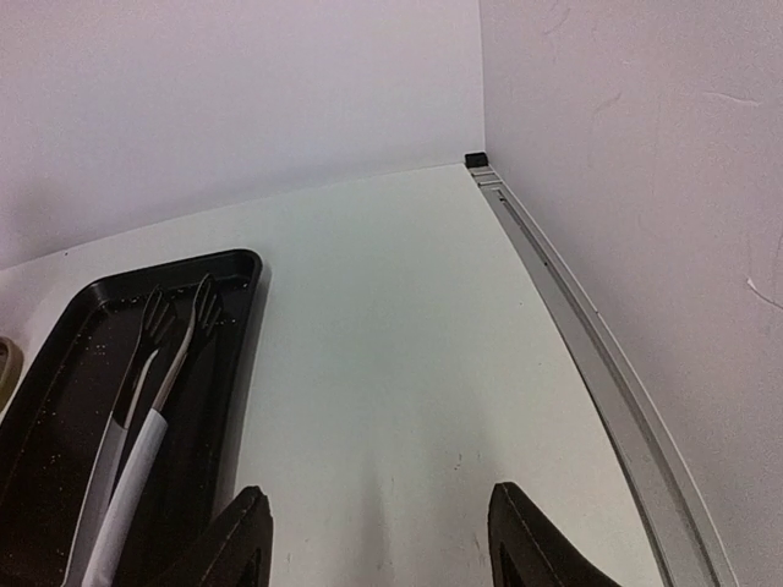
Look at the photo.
Input: Please estimate how far the black tray at pixel (x=58, y=412) lies ahead of the gripper tips along its pointing axis. A rough figure will do.
Output: Around 155 millimeters forward.
Input: Where does the black tray at pixel (x=58, y=412) sit laterally compared with the fingertips? A rough figure will do.
Output: About 290 millimeters to the left, I think.
